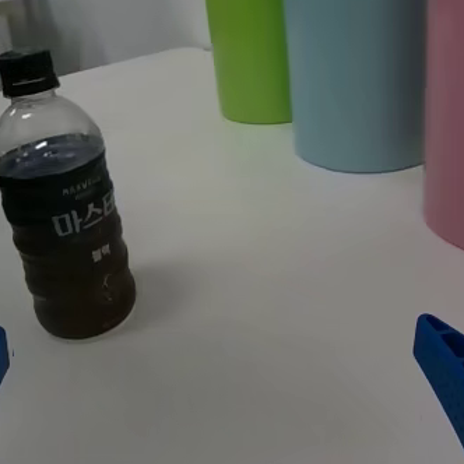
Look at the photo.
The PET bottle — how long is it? 18.1 cm
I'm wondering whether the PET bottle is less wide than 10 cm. Yes
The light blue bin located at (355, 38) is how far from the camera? 47.1 cm
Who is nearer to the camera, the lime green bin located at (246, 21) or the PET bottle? The PET bottle
